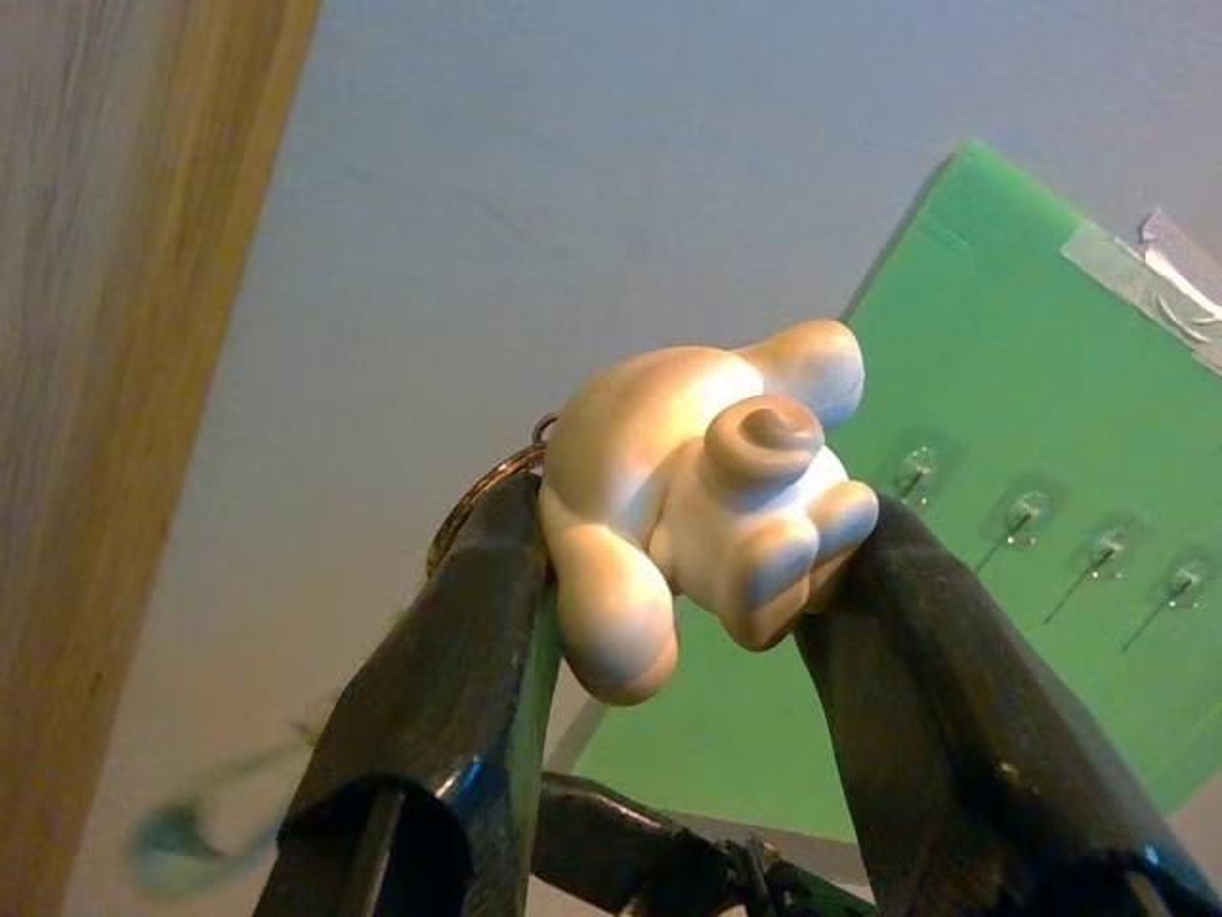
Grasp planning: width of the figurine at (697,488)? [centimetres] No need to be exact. 3 centimetres.
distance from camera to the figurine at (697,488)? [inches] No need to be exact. 3 inches.
